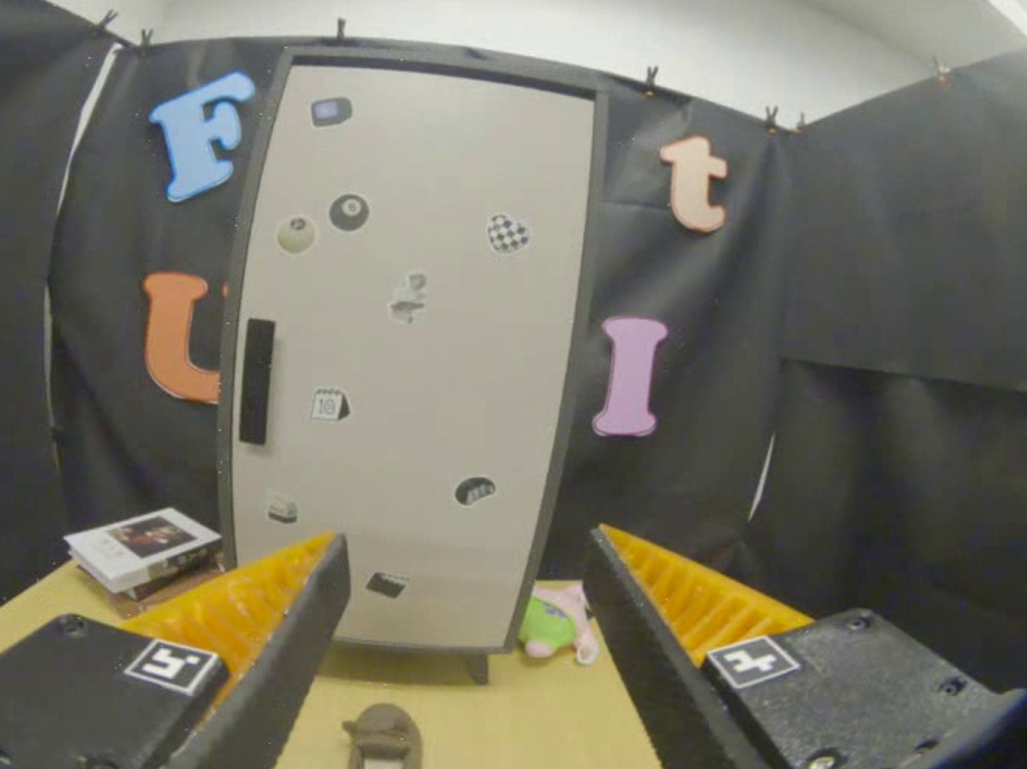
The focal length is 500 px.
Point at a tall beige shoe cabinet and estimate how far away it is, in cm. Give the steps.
Position in the image: (414, 354)
Edges: (225, 319), (569, 371)
Span in pixels = √((569 − 225)² + (371 − 319)²) = 348 px
Actual span ≈ 39.8 cm
Depth = focal length × actual span ÷ span in pixels = 500 × 39.8 ÷ 348 = 57.2 cm
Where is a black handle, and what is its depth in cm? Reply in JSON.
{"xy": [255, 382], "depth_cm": 53.5}
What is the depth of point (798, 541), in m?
0.89
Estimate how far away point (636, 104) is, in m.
1.07
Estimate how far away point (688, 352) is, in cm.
107.9
